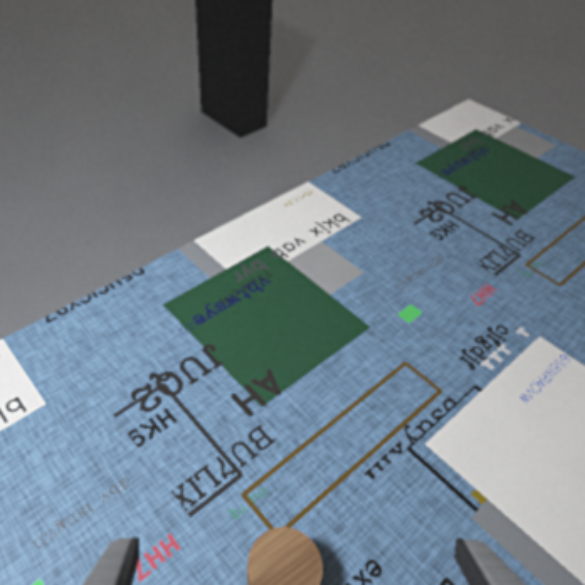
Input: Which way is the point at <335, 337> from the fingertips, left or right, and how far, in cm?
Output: 6.3 cm to the right.
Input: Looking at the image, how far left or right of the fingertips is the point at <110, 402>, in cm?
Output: 10.5 cm to the left.
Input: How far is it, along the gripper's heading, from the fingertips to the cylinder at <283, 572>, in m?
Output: 0.162 m.
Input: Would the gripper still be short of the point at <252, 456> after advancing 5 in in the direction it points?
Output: Yes.
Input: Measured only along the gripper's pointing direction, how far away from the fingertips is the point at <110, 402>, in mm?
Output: 274 mm.
